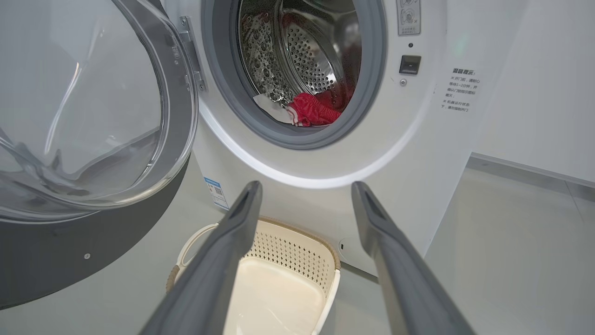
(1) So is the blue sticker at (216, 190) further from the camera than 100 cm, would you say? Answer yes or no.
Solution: No.
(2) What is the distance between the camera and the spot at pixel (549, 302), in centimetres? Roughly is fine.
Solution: Looks like 46 cm.
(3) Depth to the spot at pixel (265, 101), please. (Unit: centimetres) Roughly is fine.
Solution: Somewhere near 50 cm.
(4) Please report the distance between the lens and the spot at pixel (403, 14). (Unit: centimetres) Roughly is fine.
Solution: It's 25 cm away.
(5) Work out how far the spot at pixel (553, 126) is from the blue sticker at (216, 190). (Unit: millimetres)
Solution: Approximately 970 mm.
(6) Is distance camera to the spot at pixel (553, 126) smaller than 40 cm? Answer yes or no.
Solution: No.
